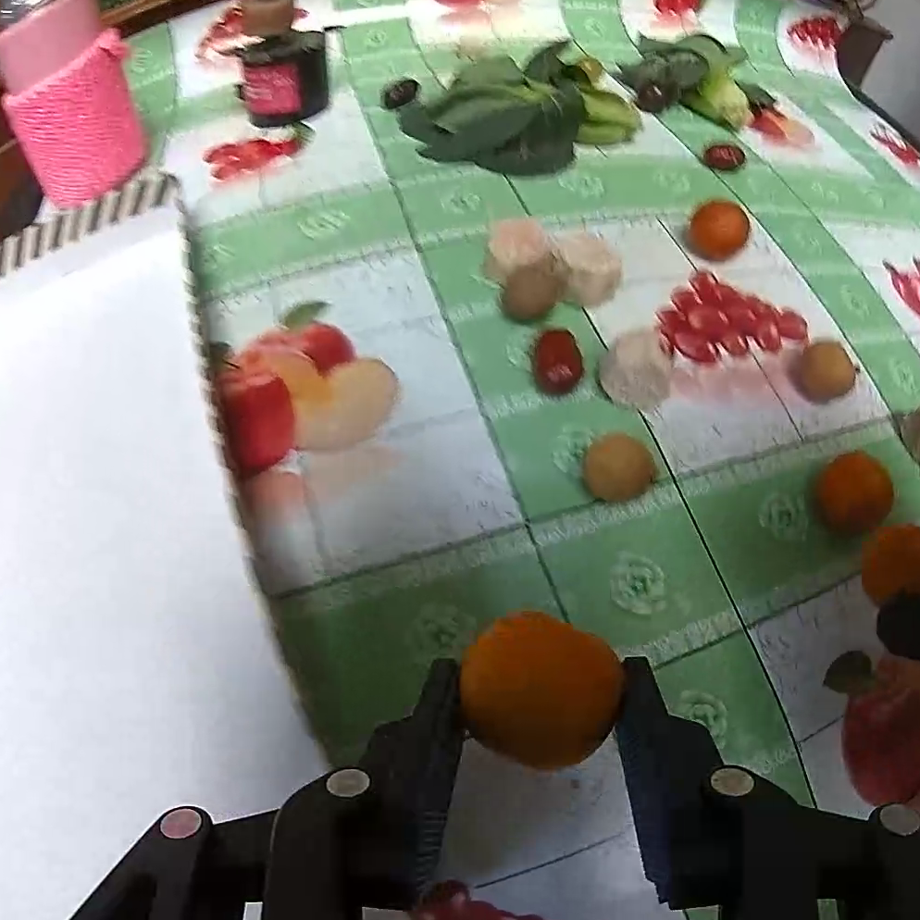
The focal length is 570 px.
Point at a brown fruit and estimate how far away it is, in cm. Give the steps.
Pixel: (619, 468)
Edge pixels: (583, 478), (650, 455)
Apparent span = √((650 − 583)² + (478 − 455)²) = 71 px
Actual span ≈ 2.4 cm
Distance = focal length × actual span / apparent span = 570 × 2.4 / 71 = 19.3 cm
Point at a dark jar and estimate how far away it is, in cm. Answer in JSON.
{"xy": [285, 71], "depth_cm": 23.1}
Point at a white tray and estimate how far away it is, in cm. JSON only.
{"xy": [54, 648], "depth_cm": 14.0}
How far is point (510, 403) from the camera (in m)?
0.208
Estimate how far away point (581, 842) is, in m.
0.155
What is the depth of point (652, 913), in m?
0.148
